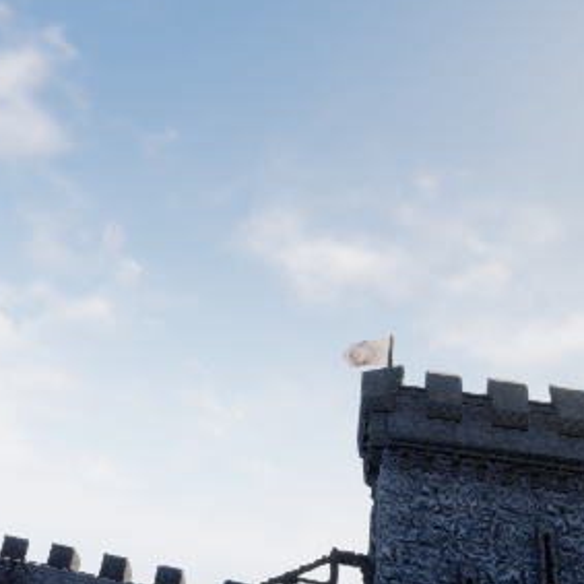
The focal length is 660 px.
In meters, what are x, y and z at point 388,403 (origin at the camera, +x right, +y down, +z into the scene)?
(3.82, 4.47, 30.17)

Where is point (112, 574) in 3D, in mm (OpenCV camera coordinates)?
(-9698, 14390, 35552)

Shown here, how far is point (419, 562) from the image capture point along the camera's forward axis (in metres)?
28.5

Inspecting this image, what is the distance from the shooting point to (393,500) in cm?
2941

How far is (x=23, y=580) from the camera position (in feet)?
103

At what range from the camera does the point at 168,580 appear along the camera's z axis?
35.4 m

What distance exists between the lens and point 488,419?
98.6 ft

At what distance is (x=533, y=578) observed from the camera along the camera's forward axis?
28.2 meters

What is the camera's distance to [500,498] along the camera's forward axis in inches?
1154

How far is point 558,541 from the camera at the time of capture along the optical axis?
2863cm

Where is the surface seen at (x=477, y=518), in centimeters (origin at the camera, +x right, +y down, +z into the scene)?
(698, 866, 2904)

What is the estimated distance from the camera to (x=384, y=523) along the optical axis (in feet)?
95.6
